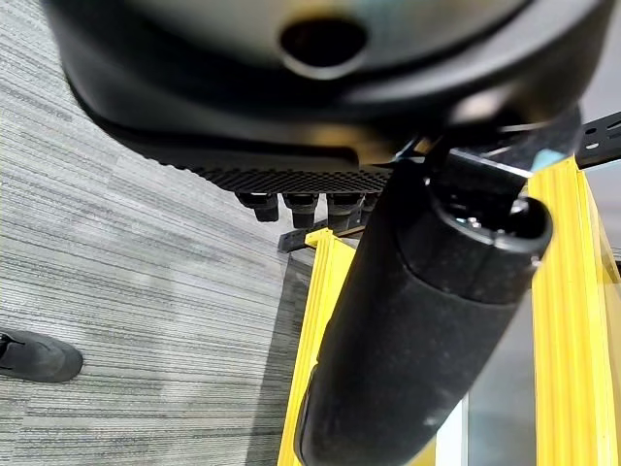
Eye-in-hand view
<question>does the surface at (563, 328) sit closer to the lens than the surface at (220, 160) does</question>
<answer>nope</answer>
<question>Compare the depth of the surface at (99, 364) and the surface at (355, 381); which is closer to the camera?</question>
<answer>the surface at (355, 381)</answer>
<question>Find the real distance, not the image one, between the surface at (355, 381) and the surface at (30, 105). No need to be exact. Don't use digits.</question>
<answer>seventy-one centimetres</answer>
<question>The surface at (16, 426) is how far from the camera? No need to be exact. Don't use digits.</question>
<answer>forty-two centimetres</answer>
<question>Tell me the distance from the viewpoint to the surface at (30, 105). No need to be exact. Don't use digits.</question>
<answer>forty-nine centimetres</answer>
